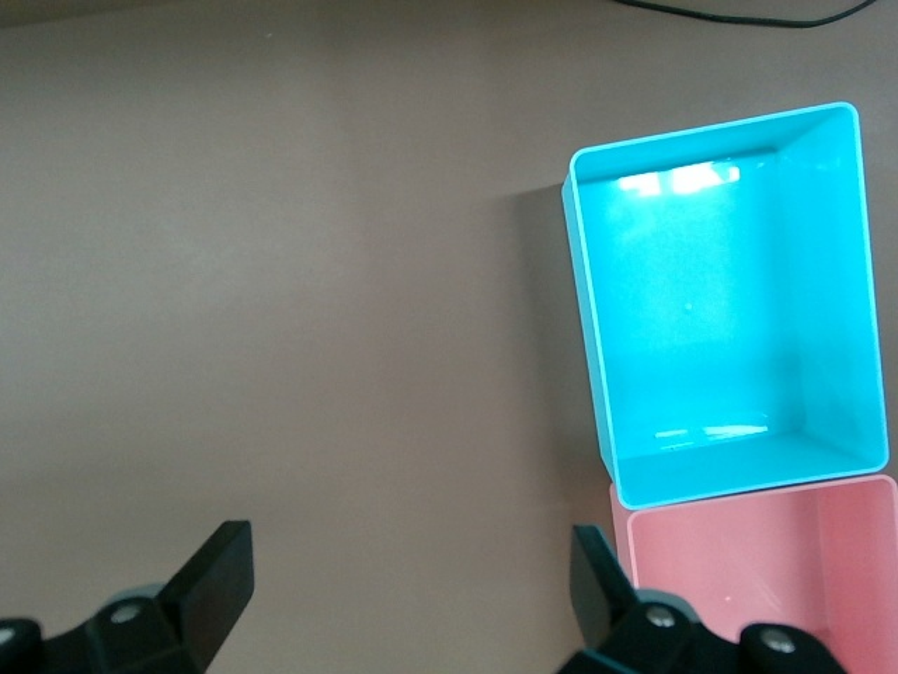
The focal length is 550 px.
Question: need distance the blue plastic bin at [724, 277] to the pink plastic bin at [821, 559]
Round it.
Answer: The distance is about 33 cm.

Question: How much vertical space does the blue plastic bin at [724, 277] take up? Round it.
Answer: I'd say 9 cm.

